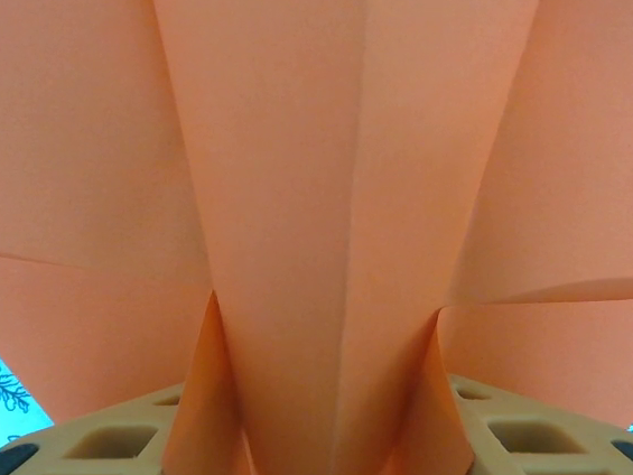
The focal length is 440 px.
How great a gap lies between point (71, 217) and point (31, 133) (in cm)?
1.7

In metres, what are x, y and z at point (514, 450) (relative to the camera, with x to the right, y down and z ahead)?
(0.033, 0.035, 0.073)

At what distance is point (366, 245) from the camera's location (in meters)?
0.079

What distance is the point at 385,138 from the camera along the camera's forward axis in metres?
0.073

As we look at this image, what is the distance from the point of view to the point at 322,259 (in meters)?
0.079

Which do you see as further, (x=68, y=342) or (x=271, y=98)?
(x=68, y=342)

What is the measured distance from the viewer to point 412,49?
0.228 feet

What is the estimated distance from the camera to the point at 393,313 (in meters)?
0.086

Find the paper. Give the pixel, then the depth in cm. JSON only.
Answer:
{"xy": [340, 187], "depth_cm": 7.5}

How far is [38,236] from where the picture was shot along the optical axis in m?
0.086

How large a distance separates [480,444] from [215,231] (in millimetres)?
56

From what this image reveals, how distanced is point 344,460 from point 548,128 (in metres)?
0.078

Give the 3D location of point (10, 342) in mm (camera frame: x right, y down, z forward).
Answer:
(-65, 22, 93)

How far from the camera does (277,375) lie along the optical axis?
8.8 cm

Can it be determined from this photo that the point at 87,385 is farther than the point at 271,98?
Yes

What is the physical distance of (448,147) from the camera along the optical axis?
0.078m

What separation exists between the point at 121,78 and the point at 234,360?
0.058 metres
